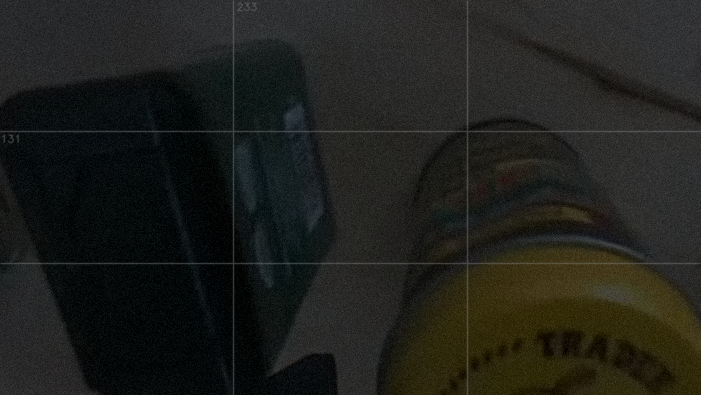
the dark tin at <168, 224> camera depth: 11.3 cm
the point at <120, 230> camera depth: 11.4 cm
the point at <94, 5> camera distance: 19.0 cm
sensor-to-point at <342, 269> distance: 20.3 cm
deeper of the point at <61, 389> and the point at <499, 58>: The point at <61, 389>
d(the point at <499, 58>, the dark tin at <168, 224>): 10.4 cm
